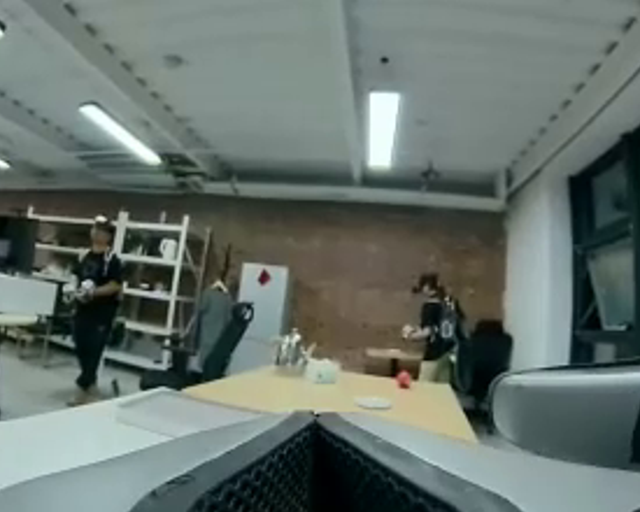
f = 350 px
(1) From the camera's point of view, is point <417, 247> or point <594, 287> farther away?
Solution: point <417, 247>
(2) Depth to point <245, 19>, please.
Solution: approx. 202 cm
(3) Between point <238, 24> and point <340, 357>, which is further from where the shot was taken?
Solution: point <340, 357>
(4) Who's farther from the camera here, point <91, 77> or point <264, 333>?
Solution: point <264, 333>
